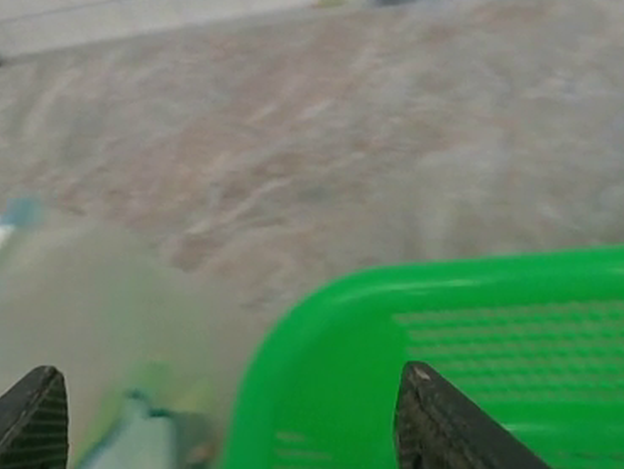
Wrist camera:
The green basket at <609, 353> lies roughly 0.248 metres from the fingertips.
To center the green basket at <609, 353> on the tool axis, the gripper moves 0.162 metres right and 0.122 metres down.
